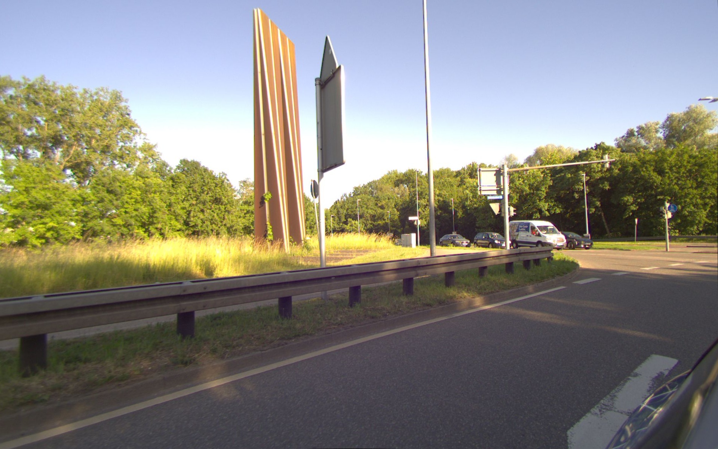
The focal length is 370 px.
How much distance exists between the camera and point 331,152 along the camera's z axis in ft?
22.2

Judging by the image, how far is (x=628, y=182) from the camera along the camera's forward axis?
4691 centimetres

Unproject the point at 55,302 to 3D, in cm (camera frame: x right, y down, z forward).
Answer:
(-569, 150, 708)

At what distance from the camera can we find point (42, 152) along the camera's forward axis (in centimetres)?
5800

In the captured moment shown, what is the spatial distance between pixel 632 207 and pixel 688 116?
89.0 ft

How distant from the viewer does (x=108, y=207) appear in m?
45.3

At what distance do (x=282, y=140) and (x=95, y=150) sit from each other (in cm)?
6164

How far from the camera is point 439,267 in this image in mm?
7039

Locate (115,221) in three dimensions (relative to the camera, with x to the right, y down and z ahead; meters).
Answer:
(-29.19, 0.19, 45.34)

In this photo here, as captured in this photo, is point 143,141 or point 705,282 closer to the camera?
point 705,282

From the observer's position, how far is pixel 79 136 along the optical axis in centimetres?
5662

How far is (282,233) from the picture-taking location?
18666mm

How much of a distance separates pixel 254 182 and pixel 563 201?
51.2 meters

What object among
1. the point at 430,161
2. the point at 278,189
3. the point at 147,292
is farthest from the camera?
the point at 278,189

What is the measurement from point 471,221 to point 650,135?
1227 inches

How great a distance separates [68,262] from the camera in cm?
875

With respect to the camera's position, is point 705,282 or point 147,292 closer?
point 147,292

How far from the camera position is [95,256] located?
9289 mm

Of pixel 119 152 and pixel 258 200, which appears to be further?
pixel 119 152

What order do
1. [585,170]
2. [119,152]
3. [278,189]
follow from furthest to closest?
[119,152] > [585,170] > [278,189]

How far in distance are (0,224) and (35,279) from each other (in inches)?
1607

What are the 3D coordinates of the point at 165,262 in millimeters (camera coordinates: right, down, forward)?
(-5171, 1130, 10199)

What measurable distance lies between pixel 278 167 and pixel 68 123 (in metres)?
64.1
